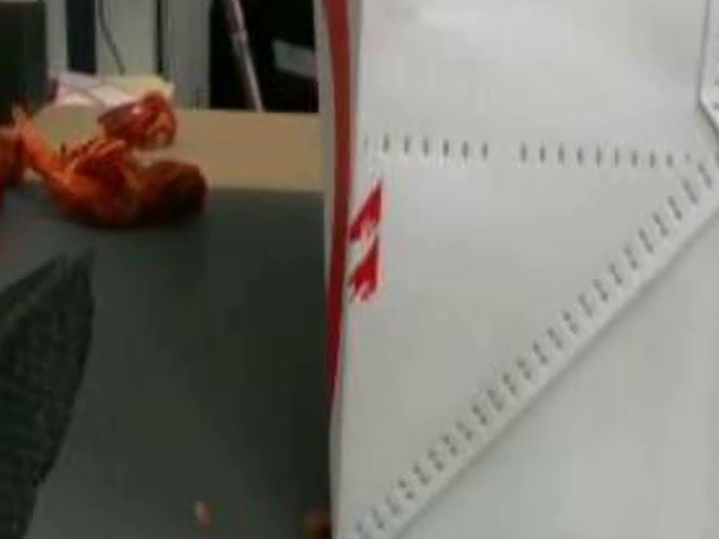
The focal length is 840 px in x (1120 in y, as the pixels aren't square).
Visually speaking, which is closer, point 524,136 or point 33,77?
point 524,136

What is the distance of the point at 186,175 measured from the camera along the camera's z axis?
0.50m

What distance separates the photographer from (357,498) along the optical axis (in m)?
0.23

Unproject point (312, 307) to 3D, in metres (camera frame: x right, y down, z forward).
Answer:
(-0.022, 0.013, 0.398)

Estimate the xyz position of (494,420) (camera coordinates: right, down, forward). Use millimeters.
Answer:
(36, 30, 223)

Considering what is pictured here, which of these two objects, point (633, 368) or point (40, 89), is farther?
point (40, 89)

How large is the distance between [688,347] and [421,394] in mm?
71

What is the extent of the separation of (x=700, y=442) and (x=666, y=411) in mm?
12

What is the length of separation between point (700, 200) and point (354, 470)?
0.342 ft

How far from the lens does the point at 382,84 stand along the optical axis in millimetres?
204

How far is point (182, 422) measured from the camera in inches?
12.22

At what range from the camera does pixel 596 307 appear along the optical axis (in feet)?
0.71

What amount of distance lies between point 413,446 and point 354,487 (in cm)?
1.8

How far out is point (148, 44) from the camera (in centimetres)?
197.9

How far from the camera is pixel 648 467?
0.23 m

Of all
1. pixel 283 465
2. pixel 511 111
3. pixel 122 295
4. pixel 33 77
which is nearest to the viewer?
pixel 511 111

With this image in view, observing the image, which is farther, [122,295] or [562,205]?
[122,295]

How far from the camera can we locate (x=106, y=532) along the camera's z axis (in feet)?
0.84

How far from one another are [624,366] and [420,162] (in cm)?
6.9

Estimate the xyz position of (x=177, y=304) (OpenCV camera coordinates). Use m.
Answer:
(-0.085, 0.012, 0.397)

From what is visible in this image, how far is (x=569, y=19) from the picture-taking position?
0.661 feet

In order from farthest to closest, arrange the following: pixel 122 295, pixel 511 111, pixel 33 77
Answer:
1. pixel 33 77
2. pixel 122 295
3. pixel 511 111

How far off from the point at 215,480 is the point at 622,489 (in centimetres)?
13.2
